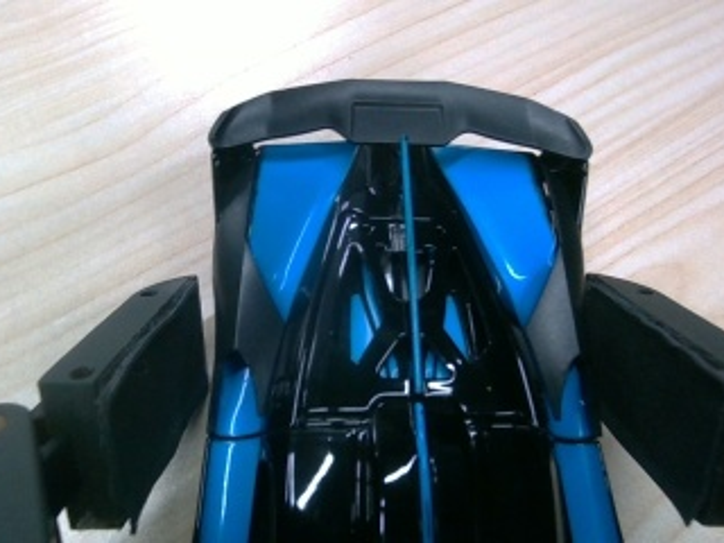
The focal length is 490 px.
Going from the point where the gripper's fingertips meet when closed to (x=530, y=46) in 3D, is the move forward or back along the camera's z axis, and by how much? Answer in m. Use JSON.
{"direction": "forward", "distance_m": 0.036}

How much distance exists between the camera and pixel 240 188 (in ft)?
0.27

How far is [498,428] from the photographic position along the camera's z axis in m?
0.07

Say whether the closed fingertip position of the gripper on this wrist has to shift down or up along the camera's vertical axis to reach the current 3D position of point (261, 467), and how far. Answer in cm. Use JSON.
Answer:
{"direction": "down", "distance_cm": 2.1}

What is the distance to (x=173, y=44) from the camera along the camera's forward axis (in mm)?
140

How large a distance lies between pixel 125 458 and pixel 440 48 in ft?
0.44

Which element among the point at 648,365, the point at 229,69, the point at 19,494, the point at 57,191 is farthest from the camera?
the point at 229,69

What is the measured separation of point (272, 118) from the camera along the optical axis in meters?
0.09

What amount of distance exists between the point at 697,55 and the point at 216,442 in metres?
0.17

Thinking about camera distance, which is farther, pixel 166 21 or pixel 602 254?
pixel 166 21

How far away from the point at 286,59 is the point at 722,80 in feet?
0.42

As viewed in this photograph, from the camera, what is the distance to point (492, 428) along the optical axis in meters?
0.07

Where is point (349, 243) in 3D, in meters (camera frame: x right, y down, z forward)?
(-0.002, -0.005, 0.082)

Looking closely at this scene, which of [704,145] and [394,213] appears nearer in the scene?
[394,213]

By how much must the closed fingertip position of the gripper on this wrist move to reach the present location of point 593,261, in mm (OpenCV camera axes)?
(51, -10, 7)

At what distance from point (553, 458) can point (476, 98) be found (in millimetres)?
60

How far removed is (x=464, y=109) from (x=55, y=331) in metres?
0.10

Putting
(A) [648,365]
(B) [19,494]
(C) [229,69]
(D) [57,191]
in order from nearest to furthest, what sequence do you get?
(B) [19,494] → (A) [648,365] → (D) [57,191] → (C) [229,69]

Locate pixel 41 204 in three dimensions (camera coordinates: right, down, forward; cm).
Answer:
(-7.8, -1.6, 11.5)

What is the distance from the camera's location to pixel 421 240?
0.271ft

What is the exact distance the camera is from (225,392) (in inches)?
2.93

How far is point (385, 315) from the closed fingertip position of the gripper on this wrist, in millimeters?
35

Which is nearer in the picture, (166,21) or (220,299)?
(220,299)

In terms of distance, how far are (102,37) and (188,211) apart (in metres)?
0.07

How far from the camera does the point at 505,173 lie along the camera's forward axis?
0.09 metres

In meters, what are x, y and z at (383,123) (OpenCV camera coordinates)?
(0.004, -0.026, 0.085)

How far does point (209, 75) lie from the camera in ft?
0.45
